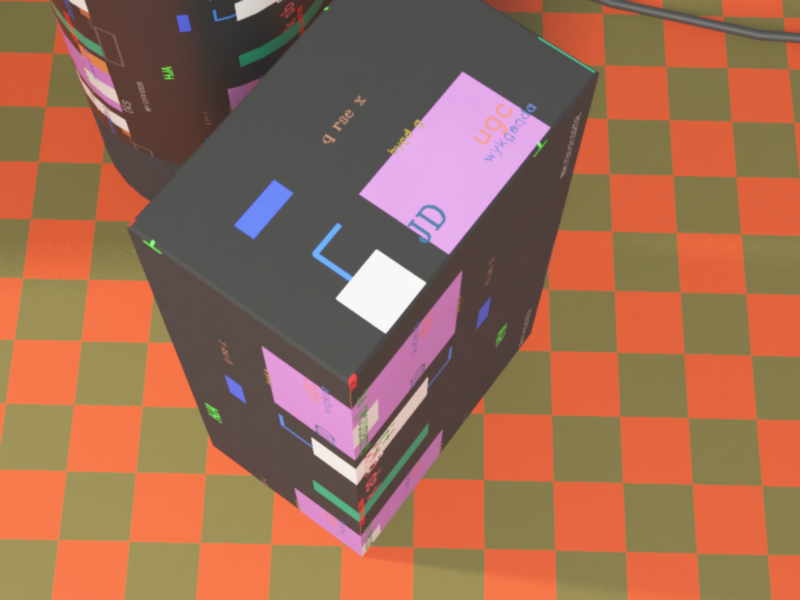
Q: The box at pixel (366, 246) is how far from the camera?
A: approximately 30.0 cm
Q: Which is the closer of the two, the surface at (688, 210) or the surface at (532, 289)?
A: the surface at (532, 289)
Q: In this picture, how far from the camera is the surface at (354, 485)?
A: approximately 36.3 cm
